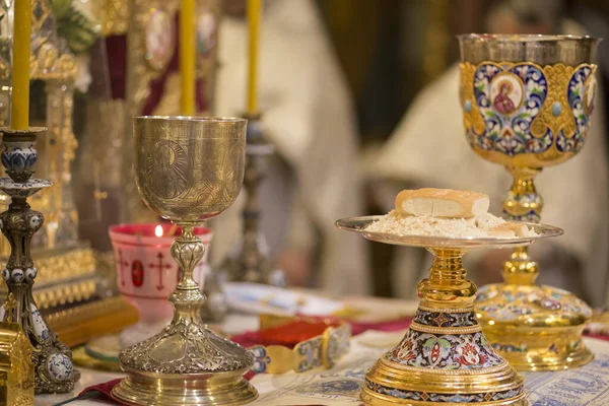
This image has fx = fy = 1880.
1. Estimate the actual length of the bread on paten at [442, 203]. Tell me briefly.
About 7 centimetres, I think.
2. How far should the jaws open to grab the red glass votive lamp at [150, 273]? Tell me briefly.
Approximately 10 centimetres.
